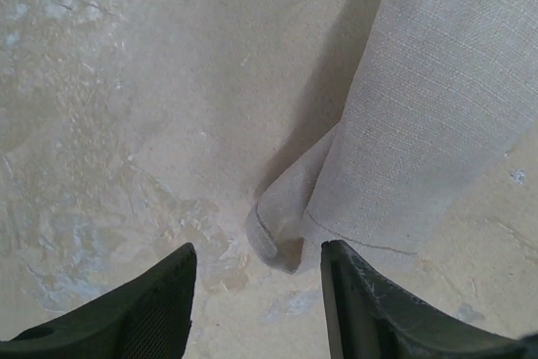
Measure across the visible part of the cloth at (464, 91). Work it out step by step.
Physical size ≈ 6.6 cm
Edges: (375, 21), (518, 134)
Size in the image = √((518 - 375)² + (134 - 21)²) = 182 px
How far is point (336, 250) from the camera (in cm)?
13.9
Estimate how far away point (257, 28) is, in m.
0.164
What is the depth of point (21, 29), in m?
0.165
